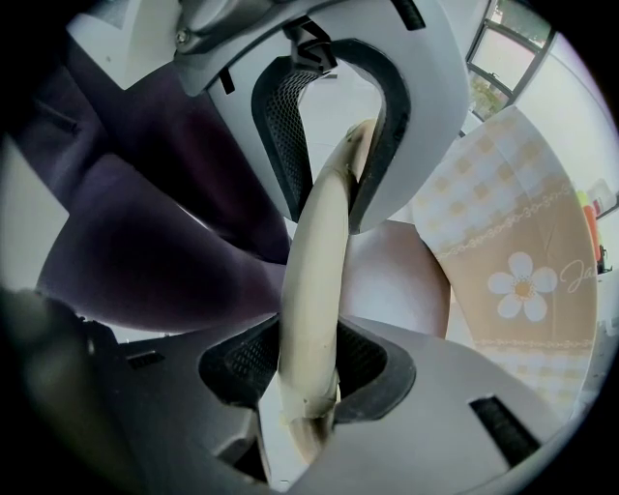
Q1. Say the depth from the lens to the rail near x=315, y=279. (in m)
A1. Roughly 0.073 m.

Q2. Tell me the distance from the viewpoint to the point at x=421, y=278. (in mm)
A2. Looks like 339 mm.

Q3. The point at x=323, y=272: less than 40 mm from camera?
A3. no

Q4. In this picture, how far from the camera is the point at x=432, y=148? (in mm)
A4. I'd estimate 42 mm.

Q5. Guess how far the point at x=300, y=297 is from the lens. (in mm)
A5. Around 72 mm.

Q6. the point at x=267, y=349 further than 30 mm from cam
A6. yes

